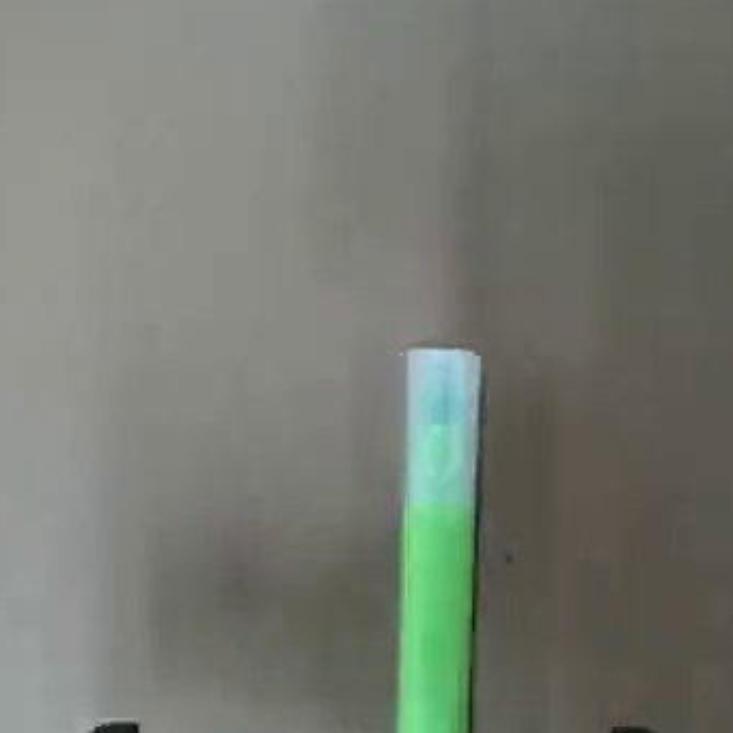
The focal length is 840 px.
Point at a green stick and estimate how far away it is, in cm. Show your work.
Position in the image: (443, 374)
Endpoints: (400, 647), (471, 649)
Apparent size = √((471 − 400)² + (649 − 647)²) = 71 px
True size ≈ 1.5 cm
Depth = focal length × true size / apparent size = 840 × 1.5 / 71 = 17.7 cm
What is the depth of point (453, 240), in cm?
18.0
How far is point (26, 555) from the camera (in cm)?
18.8
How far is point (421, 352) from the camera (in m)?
0.173
